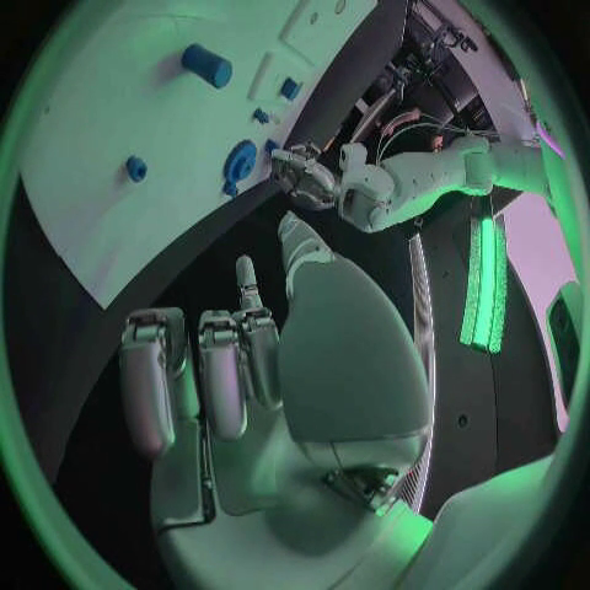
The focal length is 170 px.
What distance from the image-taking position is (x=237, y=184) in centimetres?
27.2

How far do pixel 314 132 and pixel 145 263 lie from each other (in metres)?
0.475

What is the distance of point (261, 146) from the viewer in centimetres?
24.3

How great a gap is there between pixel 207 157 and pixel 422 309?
2021mm

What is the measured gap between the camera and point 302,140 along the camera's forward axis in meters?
0.371

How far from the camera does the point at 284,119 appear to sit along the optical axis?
0.232m

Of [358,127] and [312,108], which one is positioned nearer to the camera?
[312,108]

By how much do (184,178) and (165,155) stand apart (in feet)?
0.155

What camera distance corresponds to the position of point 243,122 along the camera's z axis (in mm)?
165

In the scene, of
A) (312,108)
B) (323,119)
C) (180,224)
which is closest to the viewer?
(180,224)

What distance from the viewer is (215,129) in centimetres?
13.7

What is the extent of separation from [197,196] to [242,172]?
74 millimetres

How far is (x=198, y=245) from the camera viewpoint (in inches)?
12.18

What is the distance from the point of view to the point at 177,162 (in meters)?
0.125

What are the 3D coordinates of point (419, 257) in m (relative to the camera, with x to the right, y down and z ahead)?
(1.784, -0.411, 1.856)

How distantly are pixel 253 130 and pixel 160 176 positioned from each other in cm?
14.6

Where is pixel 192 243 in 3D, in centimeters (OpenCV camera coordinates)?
(-19.0, -7.9, 28.3)

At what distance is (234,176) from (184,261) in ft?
0.562

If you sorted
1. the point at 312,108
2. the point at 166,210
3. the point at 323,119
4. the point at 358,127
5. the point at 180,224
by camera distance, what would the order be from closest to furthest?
the point at 166,210, the point at 180,224, the point at 312,108, the point at 323,119, the point at 358,127

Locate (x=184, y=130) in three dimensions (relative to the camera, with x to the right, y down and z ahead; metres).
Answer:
(-0.096, -0.120, 0.104)

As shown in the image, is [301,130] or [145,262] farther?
[301,130]

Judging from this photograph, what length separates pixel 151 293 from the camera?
9.18 inches

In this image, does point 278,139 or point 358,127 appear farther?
point 358,127
